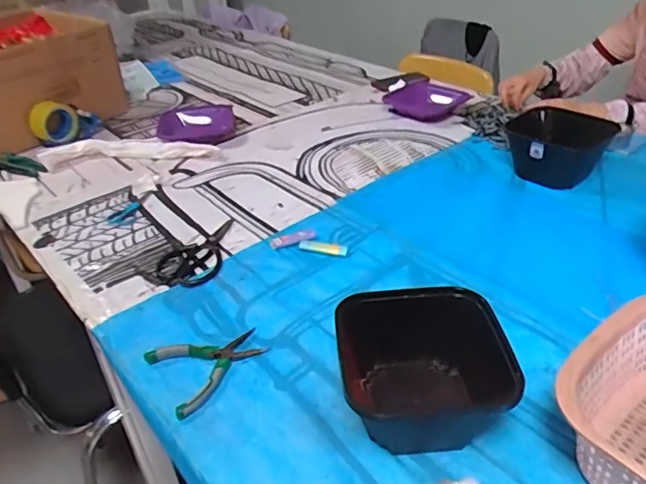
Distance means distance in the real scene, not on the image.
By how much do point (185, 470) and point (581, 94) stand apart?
5.123 ft

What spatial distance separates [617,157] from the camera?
1.185 m

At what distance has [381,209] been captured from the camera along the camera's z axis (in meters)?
1.047

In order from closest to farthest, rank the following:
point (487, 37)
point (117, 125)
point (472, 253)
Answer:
1. point (472, 253)
2. point (117, 125)
3. point (487, 37)

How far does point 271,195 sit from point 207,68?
1.541 m

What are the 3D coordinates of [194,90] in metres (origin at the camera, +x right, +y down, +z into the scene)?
(-0.509, -0.600, 2.133)

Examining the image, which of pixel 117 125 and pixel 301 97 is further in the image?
pixel 301 97

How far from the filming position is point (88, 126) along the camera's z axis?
5.276 ft

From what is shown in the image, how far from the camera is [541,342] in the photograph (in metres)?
0.716

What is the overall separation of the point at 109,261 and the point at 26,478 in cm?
94.0

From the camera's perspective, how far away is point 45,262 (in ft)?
3.114

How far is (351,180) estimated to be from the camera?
1198mm

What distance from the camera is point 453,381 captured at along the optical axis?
0.683 meters

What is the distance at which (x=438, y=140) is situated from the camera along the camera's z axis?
1.375 meters

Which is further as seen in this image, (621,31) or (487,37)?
(487,37)

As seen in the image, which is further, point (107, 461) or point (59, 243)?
point (107, 461)

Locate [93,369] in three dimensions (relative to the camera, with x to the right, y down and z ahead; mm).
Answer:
(-715, 397, 1683)

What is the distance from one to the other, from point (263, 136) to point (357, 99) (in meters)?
0.359

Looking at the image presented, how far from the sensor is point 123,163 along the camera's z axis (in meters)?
1.432

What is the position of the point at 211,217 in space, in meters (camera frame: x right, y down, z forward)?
(-0.228, -0.051, 1.100)

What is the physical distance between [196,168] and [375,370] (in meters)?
0.848

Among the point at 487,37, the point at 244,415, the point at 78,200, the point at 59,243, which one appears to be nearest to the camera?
the point at 244,415

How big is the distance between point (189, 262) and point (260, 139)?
2.092 feet
